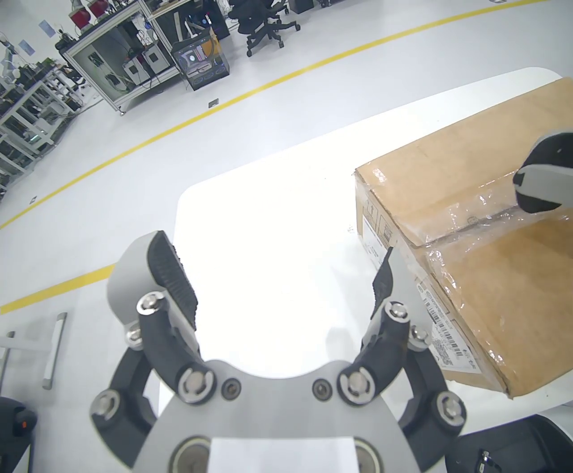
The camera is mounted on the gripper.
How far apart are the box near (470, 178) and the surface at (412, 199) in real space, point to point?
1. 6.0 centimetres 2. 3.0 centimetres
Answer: 1.
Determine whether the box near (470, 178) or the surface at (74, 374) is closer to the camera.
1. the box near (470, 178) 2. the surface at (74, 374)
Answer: 1.
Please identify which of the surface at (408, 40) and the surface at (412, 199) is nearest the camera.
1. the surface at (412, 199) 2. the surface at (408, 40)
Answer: 1.
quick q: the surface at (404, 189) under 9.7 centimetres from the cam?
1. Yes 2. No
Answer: 2.
